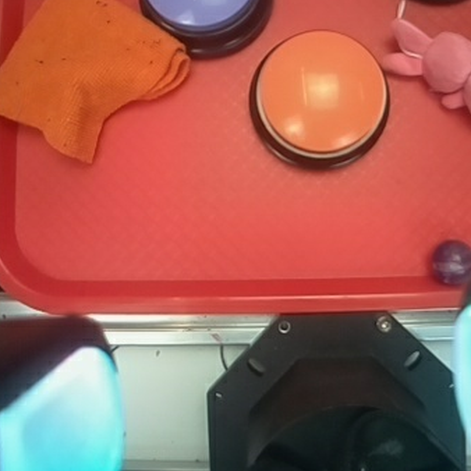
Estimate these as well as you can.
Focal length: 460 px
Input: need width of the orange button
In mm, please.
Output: 82
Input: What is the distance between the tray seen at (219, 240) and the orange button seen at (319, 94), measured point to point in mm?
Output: 111
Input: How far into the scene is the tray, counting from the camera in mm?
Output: 291
